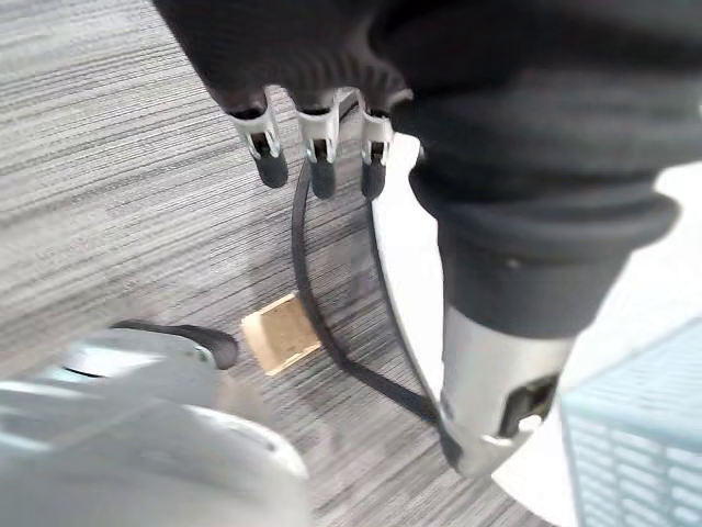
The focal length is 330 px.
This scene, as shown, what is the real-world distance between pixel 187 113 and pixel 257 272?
0.286 m

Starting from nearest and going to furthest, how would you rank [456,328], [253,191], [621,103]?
[621,103] → [456,328] → [253,191]

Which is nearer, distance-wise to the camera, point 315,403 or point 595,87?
point 595,87

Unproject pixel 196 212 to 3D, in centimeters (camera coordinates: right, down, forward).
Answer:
(-26.8, -9.8, 54.0)

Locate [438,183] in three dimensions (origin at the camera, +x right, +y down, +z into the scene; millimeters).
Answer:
(15, -17, 62)

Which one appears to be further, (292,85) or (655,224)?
(292,85)

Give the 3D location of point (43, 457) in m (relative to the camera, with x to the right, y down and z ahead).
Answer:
(-0.165, 0.096, 0.168)

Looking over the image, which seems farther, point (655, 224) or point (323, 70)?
point (323, 70)

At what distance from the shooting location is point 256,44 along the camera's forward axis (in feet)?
0.223

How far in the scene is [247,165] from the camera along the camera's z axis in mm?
568

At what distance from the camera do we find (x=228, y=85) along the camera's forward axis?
87 mm

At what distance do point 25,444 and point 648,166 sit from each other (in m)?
0.271

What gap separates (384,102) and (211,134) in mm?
563

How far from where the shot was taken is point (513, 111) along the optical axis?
4.8 cm

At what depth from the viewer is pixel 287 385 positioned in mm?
562

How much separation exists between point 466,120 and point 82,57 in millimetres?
705

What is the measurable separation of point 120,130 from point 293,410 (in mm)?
529

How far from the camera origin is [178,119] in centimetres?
54.1

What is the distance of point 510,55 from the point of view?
4.6 centimetres

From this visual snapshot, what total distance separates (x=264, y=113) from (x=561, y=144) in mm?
115

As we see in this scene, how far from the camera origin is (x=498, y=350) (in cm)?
6.0

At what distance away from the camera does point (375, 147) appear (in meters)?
0.155

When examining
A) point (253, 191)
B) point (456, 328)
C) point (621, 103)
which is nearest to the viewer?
point (621, 103)
